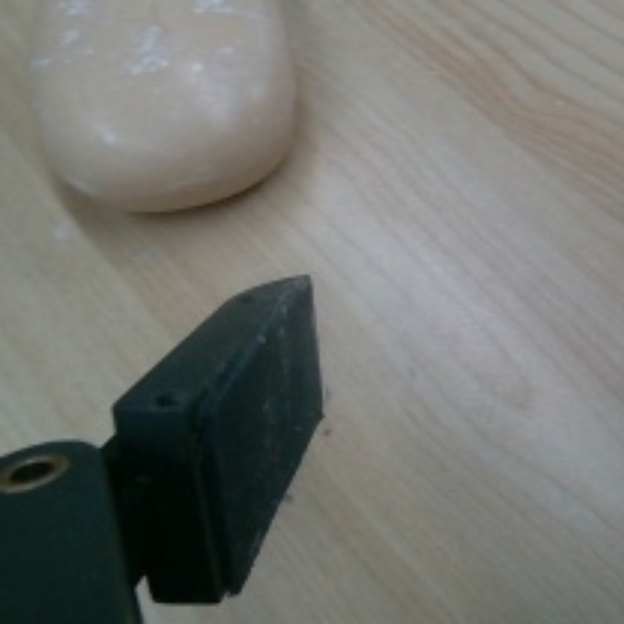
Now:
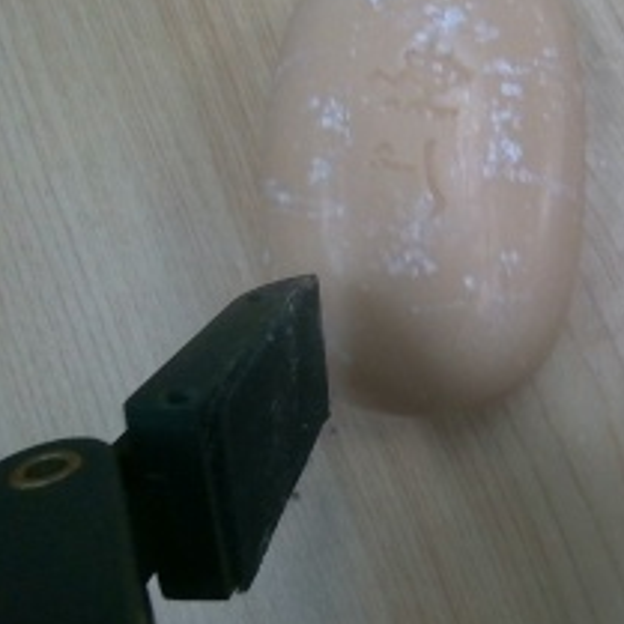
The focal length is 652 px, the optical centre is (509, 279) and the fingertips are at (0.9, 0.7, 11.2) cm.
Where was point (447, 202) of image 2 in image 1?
[171, 28]
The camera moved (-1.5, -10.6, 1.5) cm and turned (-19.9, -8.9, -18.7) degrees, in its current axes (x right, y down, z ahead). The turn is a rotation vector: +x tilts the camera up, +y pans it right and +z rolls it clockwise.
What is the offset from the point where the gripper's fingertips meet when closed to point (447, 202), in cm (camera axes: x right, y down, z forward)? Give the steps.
In image 1: (171, 28)
Lens distortion: small
Without the rotation = (171, 28) rotated by (19.9, 8.9, 18.7) degrees = (377, -362)
Parallax in y = -362 - 202 = -564 px
Pixels from centre = -362 - 279 = -641 px
Depth = (focal length * move down - pixels from centre * move ahead) / parallax = (652 * (-10.6) - (-641) * 1.5) / (-564) = (-6911.2 - (-961.5)) / (-564) = -5949.7 / (-564) = 10.5 cm
Right of the camera = (x - centre x) * depth / focal length = (447 - 509) * 10.5 / 652 = -1.0 cm
Down from the camera = (y - centre y) * depth / focal length = (202 - 279) * 10.5 / 652 = -1.2 cm
From the fingertips = (right, down, depth) - fingertips = (-1.0, -1.2, 10.5) - (0.9, 0.7, 11.2) = (-1.9, -1.9, -0.7) cm
Between the fingers? no
